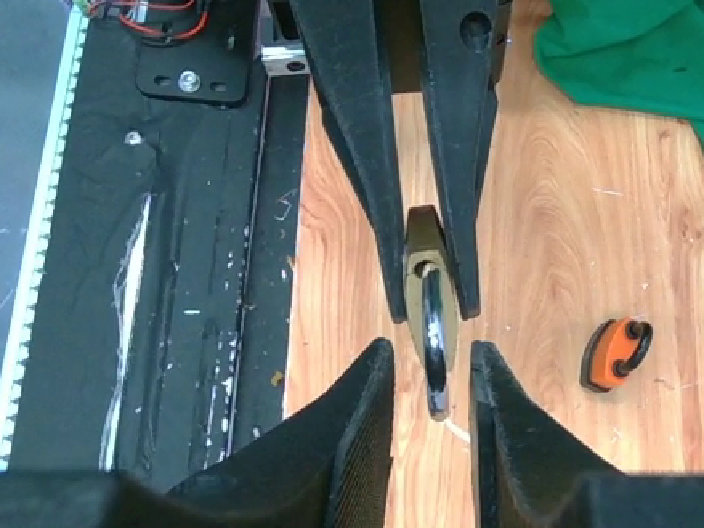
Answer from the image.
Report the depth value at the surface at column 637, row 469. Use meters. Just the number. 0.420
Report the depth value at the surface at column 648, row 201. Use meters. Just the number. 0.464
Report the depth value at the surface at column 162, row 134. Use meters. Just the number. 0.466
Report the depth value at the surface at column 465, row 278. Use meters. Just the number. 0.186
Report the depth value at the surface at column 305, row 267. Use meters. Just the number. 0.451
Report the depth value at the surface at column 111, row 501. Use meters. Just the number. 0.035
